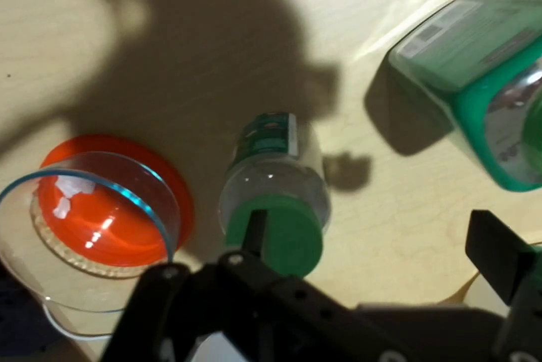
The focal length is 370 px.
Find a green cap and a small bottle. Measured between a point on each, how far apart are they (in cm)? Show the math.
Green cap: at (292, 247), depth ≈ 21.6 cm
Small bottle: at (274, 182), depth ≈ 22.6 cm
Offset across the image ≈ 3.9 cm
Depth offset = 22.6 − 21.6 = 1.0 cm
Total distance = √(offset across the image² + depth offset²) = √(3.9² + 1.0²) = 4.0 cm
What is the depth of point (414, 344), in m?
0.084
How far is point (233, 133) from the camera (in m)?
0.355
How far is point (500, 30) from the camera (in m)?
0.207
